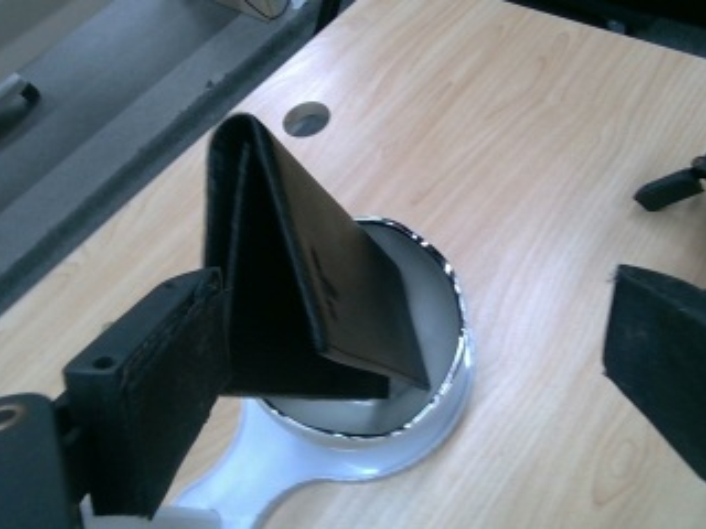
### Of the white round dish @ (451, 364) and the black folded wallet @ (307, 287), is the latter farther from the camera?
no

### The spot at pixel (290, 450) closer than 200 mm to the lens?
no

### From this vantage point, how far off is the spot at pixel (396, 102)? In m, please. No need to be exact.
about 0.47 m

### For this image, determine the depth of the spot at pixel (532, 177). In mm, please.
about 397 mm

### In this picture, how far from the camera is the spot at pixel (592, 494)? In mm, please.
about 280 mm

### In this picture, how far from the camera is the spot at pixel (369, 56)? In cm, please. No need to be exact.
about 51 cm

